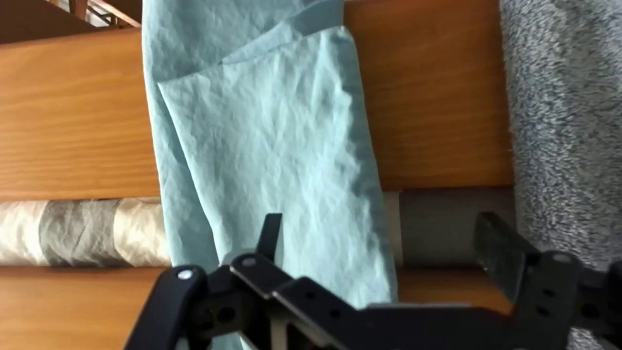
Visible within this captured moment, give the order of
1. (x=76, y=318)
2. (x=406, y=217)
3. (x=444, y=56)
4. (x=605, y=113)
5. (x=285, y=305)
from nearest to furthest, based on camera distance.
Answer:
(x=285, y=305)
(x=605, y=113)
(x=444, y=56)
(x=406, y=217)
(x=76, y=318)

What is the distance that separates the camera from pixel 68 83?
28.5cm

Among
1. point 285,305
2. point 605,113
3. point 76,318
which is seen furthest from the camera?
point 76,318

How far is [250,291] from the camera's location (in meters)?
0.106

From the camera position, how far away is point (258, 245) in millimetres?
127

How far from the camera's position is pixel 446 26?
0.232 metres

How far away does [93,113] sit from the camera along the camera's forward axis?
0.282 meters

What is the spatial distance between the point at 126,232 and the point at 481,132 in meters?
0.274

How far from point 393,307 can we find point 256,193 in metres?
0.150

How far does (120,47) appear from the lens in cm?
27.6

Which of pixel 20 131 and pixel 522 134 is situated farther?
pixel 20 131

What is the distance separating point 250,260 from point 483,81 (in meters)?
0.194

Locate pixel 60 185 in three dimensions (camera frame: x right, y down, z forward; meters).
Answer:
(-0.205, 0.006, 0.290)

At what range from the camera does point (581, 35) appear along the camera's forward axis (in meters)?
0.187

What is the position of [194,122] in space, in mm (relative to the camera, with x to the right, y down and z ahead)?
(-79, -37, 237)

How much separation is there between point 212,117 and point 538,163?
0.195 m

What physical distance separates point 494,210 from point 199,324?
0.209m

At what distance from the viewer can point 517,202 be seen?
20.6cm

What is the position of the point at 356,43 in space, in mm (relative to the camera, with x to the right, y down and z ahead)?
(30, -92, 245)

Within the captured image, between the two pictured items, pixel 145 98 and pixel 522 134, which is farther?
pixel 145 98

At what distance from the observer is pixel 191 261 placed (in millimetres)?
261

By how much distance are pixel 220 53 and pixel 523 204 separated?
210 mm
